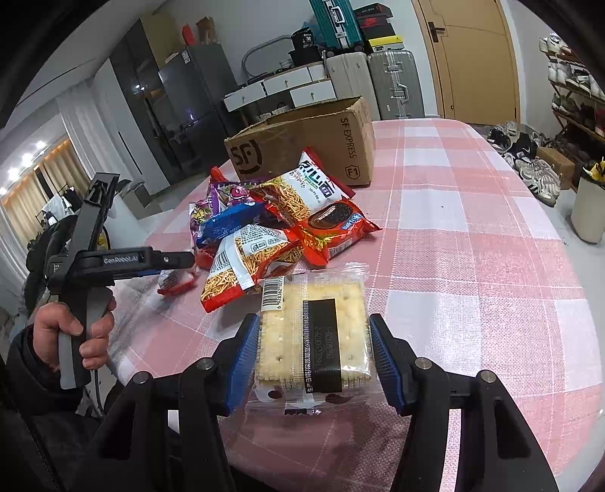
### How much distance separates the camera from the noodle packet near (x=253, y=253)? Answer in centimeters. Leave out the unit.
19.0

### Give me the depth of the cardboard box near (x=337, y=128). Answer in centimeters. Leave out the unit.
26.8

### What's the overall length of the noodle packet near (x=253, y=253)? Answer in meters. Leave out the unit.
0.089

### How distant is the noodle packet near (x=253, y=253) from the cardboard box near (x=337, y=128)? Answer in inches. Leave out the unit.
7.9

